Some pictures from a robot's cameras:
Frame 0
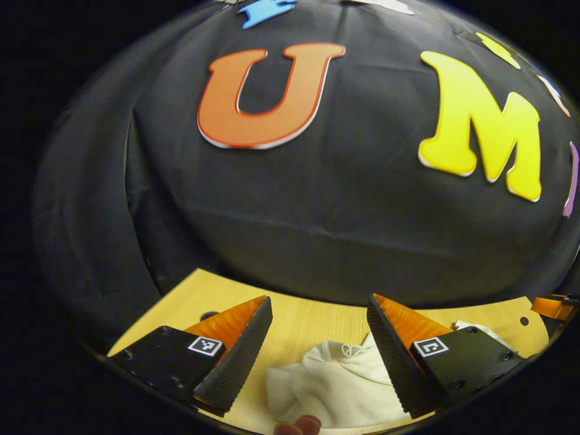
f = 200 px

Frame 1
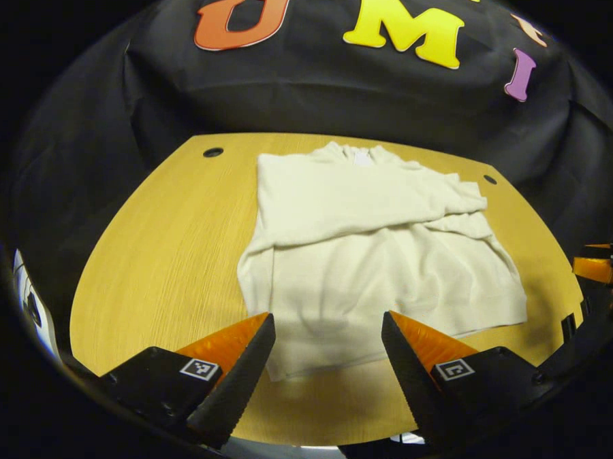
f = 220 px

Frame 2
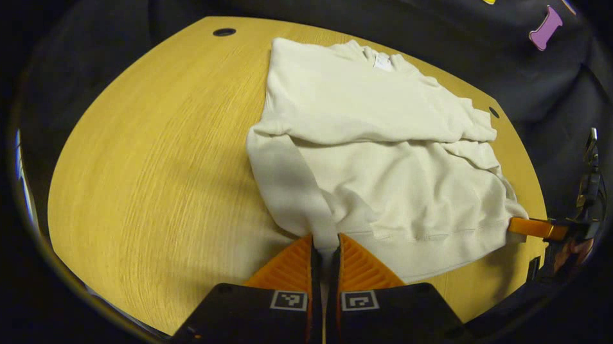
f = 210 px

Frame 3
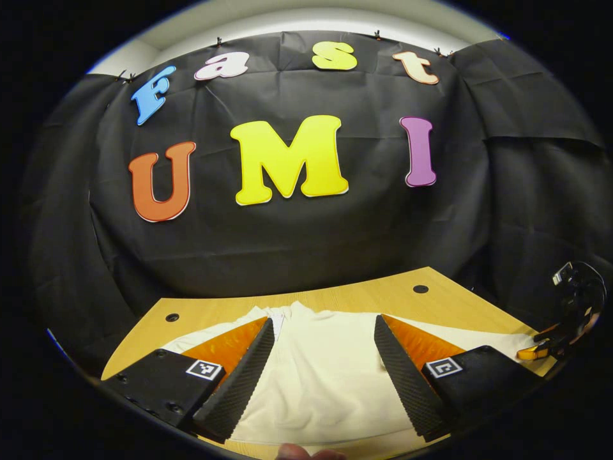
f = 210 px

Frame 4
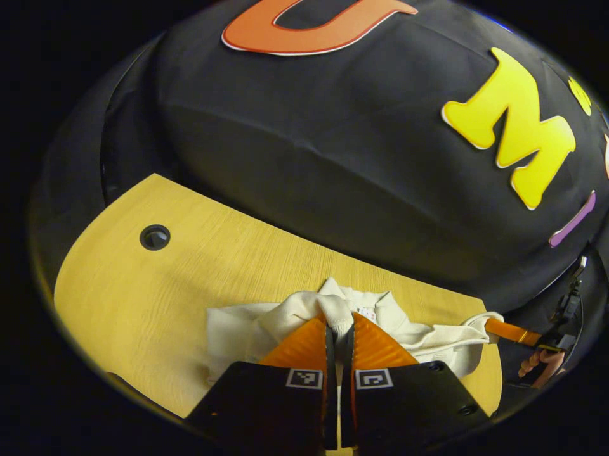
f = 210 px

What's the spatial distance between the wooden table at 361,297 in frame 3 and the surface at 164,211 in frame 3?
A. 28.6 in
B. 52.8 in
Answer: A
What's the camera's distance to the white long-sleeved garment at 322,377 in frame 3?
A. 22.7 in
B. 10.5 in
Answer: B
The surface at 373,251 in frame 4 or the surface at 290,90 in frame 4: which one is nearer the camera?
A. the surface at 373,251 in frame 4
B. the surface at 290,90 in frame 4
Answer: B
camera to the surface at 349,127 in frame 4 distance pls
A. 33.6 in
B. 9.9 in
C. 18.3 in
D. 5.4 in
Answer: B
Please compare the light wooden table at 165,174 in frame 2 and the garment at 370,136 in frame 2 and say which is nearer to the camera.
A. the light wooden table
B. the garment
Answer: A
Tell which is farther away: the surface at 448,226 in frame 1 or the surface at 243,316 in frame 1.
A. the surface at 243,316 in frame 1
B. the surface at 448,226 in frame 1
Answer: B
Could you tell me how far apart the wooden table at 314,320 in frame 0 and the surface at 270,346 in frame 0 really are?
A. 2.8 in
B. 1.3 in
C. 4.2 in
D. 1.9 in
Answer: C
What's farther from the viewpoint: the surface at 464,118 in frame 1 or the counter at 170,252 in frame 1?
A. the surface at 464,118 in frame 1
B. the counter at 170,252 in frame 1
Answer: A
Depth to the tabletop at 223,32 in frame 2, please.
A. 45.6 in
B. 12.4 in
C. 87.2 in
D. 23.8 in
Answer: B
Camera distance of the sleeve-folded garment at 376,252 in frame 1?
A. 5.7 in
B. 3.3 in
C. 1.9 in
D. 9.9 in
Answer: D
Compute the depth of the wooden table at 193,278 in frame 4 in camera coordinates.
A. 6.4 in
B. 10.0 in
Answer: B
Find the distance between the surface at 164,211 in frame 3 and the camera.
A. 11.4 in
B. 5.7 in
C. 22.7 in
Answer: C
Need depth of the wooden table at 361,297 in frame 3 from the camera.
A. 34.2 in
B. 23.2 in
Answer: B
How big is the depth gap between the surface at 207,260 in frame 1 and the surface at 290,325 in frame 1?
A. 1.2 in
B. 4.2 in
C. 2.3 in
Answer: C
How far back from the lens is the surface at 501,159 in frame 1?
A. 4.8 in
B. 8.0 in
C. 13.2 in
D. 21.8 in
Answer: D
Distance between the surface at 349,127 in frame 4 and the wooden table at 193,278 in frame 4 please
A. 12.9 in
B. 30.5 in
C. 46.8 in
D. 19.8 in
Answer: A
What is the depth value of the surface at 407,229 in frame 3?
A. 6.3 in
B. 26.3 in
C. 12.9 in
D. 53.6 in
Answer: B
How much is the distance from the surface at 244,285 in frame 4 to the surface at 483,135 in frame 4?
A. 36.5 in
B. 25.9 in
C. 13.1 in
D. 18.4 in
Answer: D
